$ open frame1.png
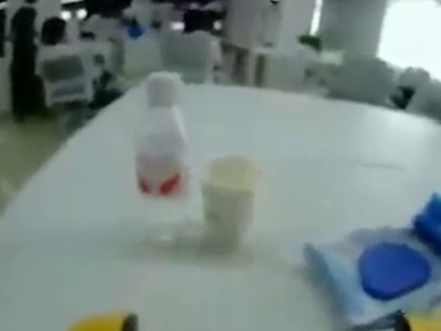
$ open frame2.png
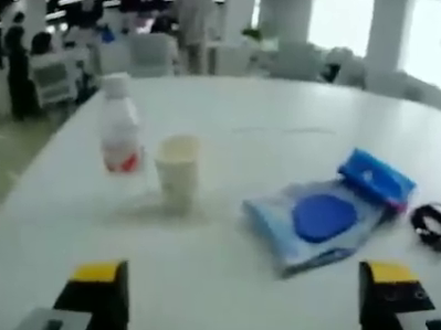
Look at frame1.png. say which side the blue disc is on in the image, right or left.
Right
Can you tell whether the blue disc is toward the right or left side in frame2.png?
Right
